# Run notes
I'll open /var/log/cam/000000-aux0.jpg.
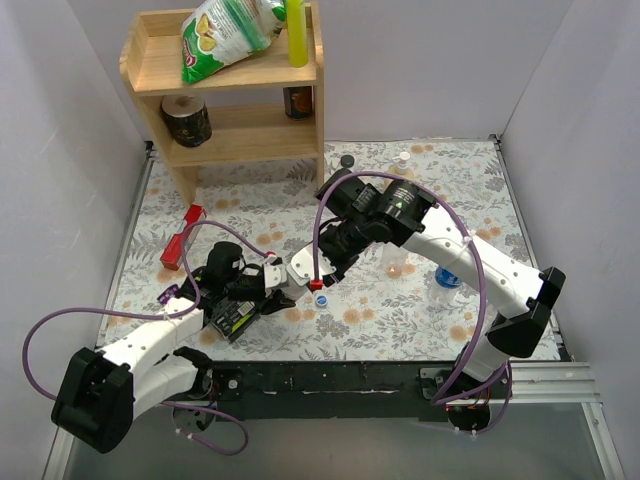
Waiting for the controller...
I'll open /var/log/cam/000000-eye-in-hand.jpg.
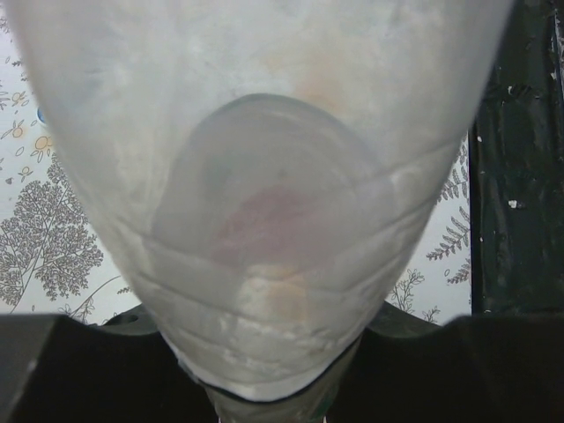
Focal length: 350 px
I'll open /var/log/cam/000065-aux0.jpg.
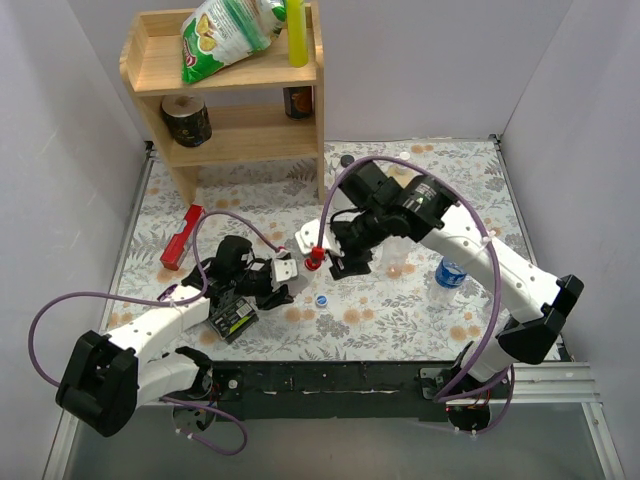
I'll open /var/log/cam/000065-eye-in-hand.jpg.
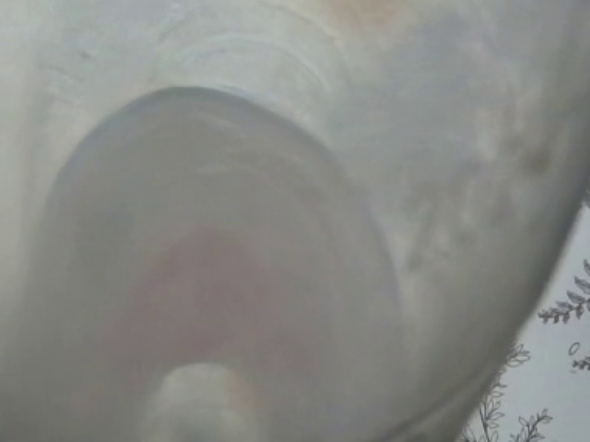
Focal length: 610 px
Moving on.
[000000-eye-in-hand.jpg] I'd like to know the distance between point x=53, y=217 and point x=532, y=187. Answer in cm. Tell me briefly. Close to 34.6 cm.
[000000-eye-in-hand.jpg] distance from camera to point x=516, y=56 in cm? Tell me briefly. About 26.9 cm.
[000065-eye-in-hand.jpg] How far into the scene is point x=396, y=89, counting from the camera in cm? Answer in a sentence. I'd say 23.9 cm.
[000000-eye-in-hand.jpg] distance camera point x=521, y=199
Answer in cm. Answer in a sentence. It's about 23.9 cm away.
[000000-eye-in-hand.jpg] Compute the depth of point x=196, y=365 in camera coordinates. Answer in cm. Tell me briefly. Close to 5.6 cm.
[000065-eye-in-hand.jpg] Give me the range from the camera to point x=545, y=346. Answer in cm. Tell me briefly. 22.2 cm.
